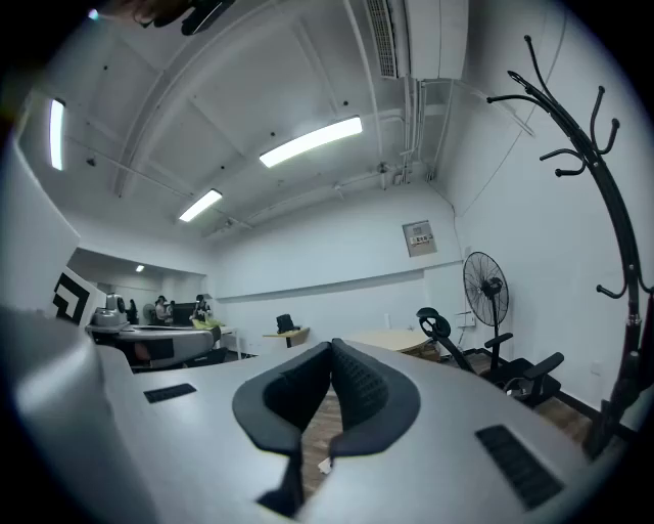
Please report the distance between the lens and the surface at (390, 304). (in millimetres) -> Around 2465 mm.
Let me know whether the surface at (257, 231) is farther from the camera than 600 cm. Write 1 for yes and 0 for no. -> 0
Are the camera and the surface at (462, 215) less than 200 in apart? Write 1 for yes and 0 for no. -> 1
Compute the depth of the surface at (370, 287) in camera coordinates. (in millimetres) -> That's 2622 mm.
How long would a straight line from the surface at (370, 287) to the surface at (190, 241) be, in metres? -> Best guess: 4.640 m.
